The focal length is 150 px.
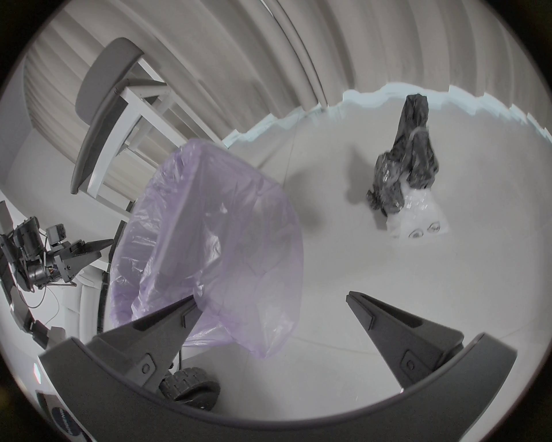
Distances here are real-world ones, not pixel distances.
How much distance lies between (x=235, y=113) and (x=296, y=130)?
0.292 meters

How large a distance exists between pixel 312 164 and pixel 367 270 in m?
0.287

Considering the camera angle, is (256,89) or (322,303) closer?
(322,303)

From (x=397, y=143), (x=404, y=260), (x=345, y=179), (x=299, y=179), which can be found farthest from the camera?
(x=299, y=179)

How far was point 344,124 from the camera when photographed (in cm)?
38.9

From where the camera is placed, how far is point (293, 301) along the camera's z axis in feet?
0.828

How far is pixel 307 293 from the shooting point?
0.819 ft

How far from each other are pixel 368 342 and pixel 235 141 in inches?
34.51

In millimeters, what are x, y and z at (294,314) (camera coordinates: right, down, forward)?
(35, 170, 242)

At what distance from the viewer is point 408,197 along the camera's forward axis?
0.157 meters

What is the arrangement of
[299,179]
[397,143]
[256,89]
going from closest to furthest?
[397,143]
[299,179]
[256,89]

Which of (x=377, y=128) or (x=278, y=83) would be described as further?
(x=278, y=83)

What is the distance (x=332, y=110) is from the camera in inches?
17.78

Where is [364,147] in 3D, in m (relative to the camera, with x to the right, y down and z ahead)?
(0.226, -0.186, 0.318)

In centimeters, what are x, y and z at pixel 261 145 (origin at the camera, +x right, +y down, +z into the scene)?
(-5.6, -29.9, 55.3)

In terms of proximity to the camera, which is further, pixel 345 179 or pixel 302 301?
pixel 345 179

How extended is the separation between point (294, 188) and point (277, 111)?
374 mm

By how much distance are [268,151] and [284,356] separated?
0.577 m

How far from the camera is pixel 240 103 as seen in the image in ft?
1.729

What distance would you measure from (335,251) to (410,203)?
147 millimetres

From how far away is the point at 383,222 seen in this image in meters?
0.232

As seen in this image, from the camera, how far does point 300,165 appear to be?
1.307 ft

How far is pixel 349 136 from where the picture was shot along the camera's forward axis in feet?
1.175
